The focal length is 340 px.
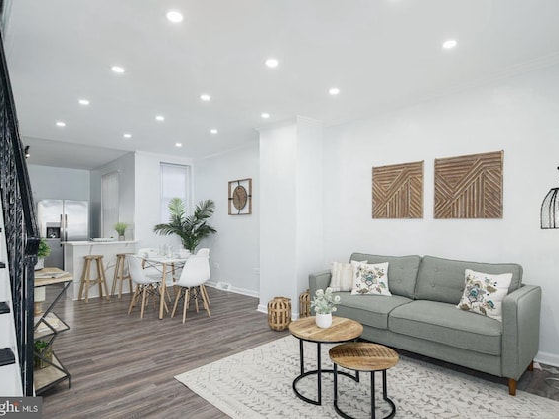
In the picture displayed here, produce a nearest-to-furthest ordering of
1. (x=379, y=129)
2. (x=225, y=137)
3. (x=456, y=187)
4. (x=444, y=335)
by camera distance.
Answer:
(x=444, y=335)
(x=456, y=187)
(x=379, y=129)
(x=225, y=137)

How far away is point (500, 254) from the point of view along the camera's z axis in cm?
337

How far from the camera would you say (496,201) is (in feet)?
11.1

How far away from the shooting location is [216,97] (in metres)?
4.08

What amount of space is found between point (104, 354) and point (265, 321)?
1.94m

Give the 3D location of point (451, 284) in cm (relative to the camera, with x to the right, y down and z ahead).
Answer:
(175, 76, 343)

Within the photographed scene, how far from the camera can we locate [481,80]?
11.4 ft

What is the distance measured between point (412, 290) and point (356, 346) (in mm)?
1402

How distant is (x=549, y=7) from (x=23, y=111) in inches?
223

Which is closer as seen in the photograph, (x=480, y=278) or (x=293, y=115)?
(x=480, y=278)

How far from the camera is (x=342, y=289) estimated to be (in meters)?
4.04

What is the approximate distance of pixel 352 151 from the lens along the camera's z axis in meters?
4.71

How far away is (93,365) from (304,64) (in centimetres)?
344

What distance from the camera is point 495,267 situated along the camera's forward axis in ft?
10.5

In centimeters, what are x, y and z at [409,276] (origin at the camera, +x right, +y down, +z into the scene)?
(146, 75, 379)

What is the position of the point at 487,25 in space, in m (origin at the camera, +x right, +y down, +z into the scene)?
(1.57, -1.39, 2.54)

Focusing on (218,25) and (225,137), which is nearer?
(218,25)

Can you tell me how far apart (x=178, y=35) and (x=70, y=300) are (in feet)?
17.4

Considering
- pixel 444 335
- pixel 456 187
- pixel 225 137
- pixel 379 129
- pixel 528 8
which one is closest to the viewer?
pixel 528 8

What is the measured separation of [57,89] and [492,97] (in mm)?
4656

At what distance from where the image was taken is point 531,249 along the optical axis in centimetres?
319

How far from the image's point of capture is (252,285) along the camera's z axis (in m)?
6.33

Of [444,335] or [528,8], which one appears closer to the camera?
[528,8]
